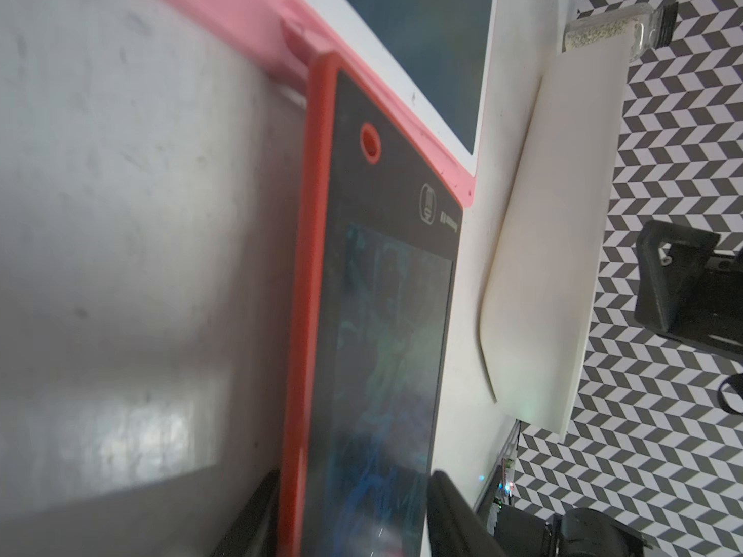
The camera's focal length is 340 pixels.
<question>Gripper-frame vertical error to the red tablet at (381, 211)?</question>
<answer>up 0.068 meters</answer>
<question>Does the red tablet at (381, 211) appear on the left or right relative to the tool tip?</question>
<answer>right</answer>
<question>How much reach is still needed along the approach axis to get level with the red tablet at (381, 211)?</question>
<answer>0.022 meters</answer>
